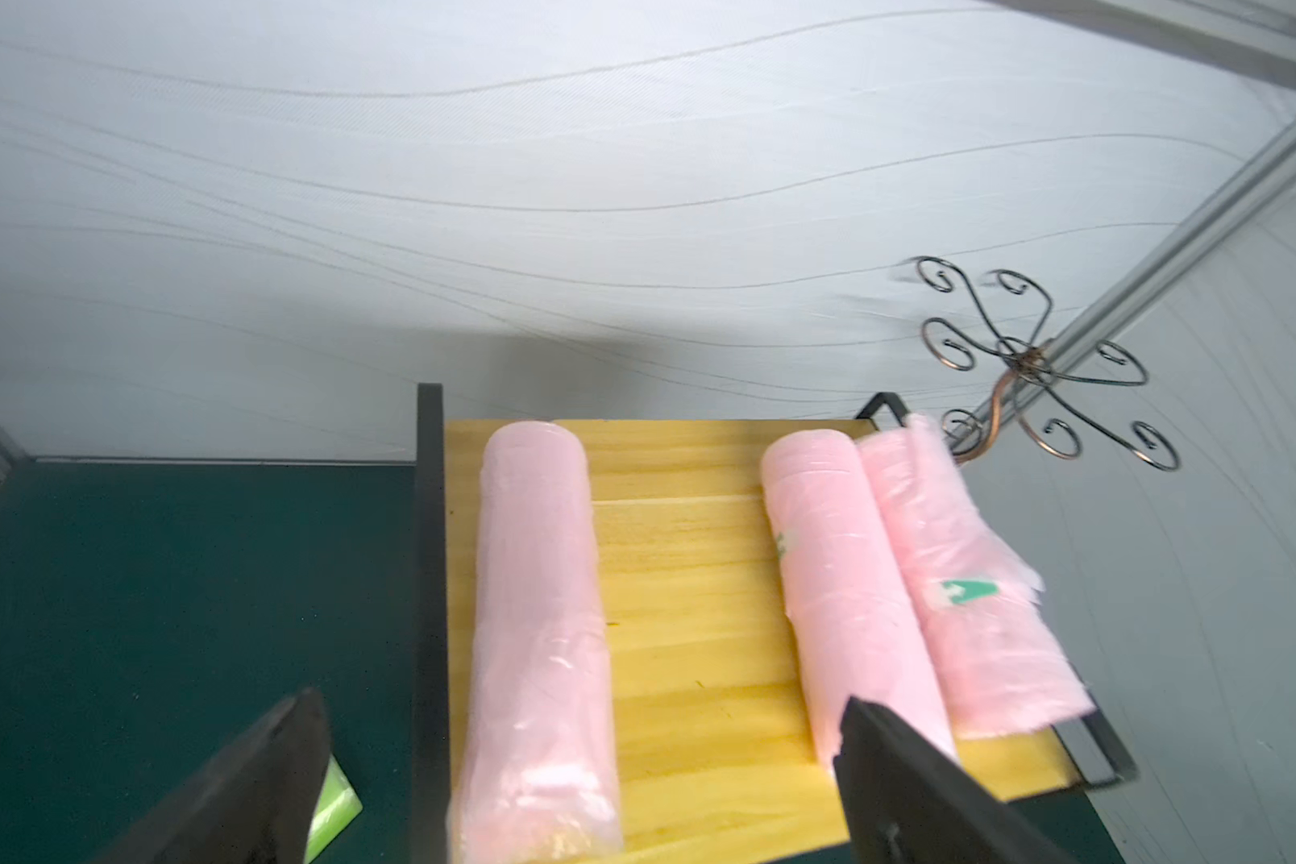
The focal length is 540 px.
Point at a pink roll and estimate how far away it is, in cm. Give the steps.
Position in the image: (863, 658)
Edges: (787, 613), (904, 589)
Size in pixels = √((904 - 787)² + (613 - 589)²) = 119 px
True size ≈ 4.9 cm
Distance from the camera = focal length × true size / size in pixels = 540 × 4.9 / 119 = 22.2 cm
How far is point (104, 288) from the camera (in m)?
0.465
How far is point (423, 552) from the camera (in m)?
0.223
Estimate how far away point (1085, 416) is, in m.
0.644
